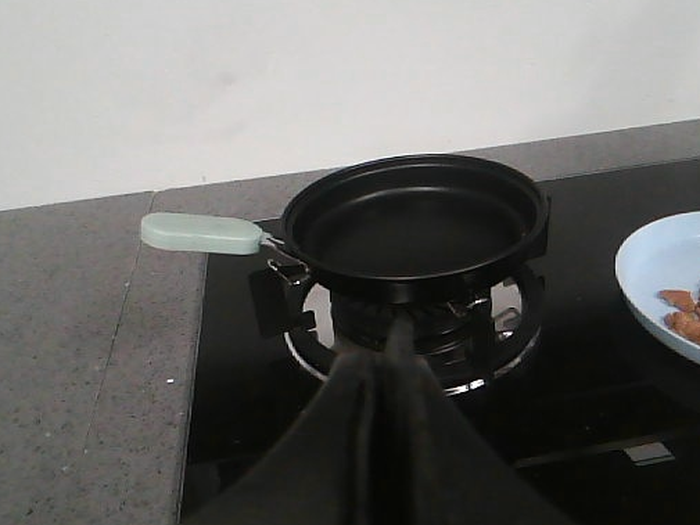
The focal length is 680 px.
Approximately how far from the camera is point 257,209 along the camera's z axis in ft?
2.091

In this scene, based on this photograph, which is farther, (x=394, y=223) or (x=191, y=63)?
(x=191, y=63)

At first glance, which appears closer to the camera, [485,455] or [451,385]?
[485,455]

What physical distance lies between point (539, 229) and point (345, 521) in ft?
1.106

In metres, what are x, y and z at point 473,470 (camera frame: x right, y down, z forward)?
(0.014, 0.024, 0.079)

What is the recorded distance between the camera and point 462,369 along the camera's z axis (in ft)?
1.323

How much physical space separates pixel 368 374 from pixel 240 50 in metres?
0.575

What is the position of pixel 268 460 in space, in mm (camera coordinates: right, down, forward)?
(-10, 24, 83)

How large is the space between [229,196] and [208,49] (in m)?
0.137

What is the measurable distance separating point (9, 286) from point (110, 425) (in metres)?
0.212

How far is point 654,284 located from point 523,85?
29.2 cm

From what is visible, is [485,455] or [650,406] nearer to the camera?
[485,455]

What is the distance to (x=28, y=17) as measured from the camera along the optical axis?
23.50 inches

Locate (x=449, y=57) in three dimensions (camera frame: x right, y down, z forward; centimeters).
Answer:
(9.7, -20.0, 65.6)

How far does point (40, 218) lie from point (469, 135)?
428mm

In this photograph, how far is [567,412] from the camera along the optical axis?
1.257ft

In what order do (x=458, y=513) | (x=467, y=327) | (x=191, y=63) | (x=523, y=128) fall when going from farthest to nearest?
(x=523, y=128)
(x=191, y=63)
(x=467, y=327)
(x=458, y=513)

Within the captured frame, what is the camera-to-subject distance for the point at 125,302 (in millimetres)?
532

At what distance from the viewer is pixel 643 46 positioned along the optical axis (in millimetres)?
674

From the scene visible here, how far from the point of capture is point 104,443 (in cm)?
40.7

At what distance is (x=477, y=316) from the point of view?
377 millimetres

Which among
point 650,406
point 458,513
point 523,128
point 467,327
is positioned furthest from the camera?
point 523,128

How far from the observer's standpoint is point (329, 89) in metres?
0.661
